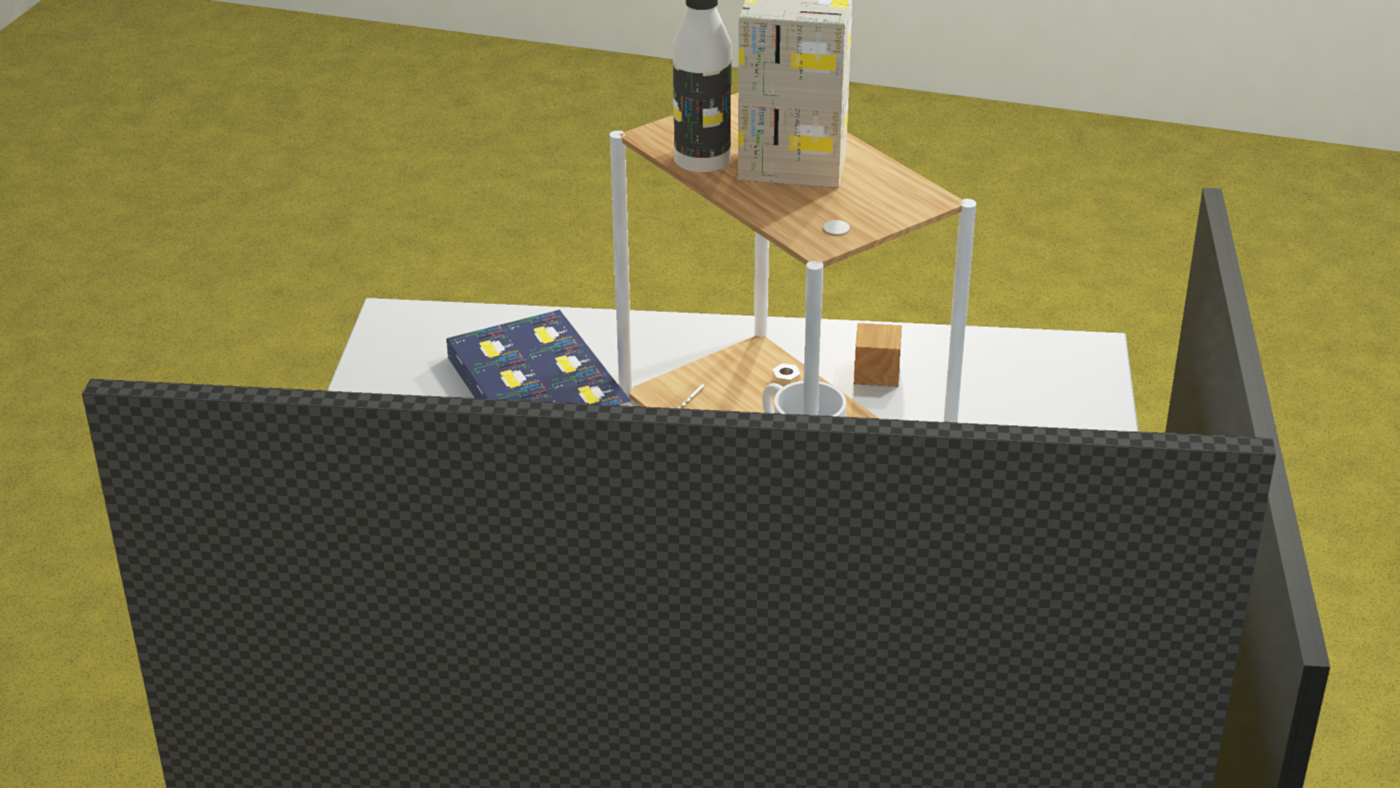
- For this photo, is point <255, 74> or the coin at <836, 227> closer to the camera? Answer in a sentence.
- It looks like the coin at <836, 227> is nearer.
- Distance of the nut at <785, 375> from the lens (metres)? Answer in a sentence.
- It's 2.23 m away.
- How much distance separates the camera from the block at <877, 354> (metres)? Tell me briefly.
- Approximately 2.20 m.
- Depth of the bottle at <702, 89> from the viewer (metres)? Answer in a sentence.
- The bottle at <702, 89> sits about 1.92 m away.
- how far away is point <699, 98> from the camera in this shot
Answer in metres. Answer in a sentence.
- The camera is 1.93 m from point <699, 98>.
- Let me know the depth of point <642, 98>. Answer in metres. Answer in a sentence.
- I'd say 4.60 m.
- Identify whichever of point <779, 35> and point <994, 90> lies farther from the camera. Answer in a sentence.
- Point <994, 90> is deeper.
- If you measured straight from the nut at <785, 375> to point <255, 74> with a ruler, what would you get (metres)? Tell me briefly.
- Best guess: 2.80 m.
